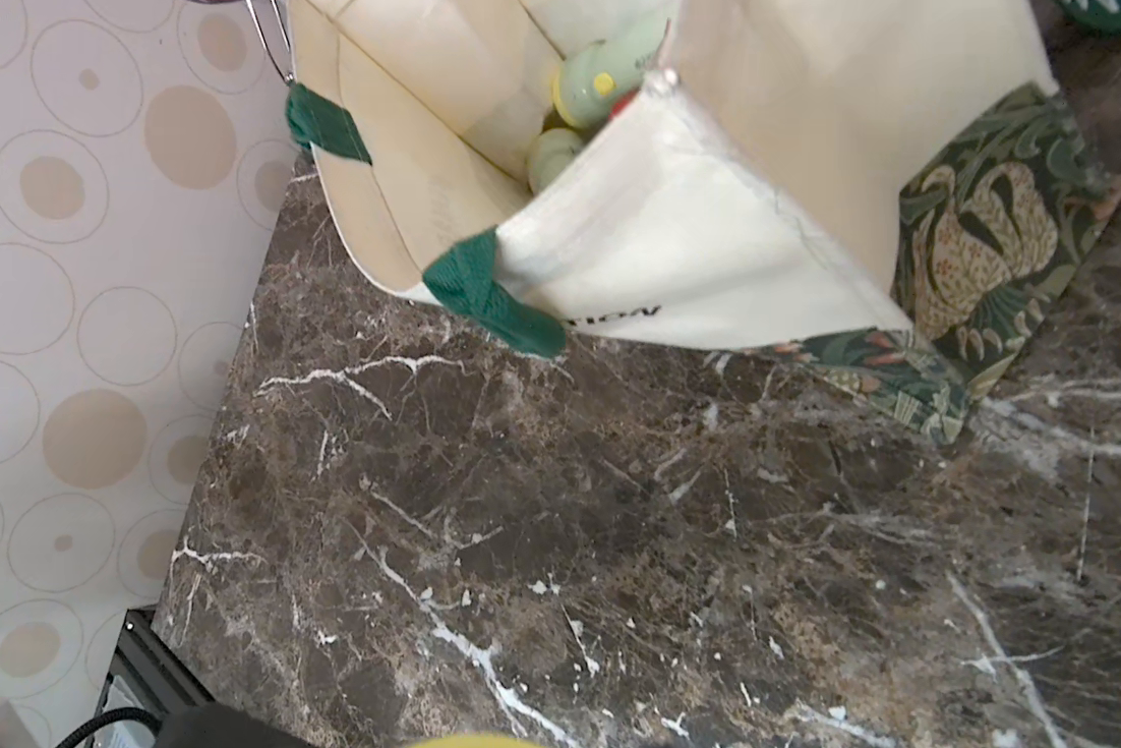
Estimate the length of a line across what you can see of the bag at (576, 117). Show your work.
Real size ≈ 31.4 cm
Edges: (289, 117), (1071, 117)
Size in pixels = 1071 − 289 = 782 px
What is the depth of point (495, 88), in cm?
44.1
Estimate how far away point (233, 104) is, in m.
0.81
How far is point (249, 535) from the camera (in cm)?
68.1
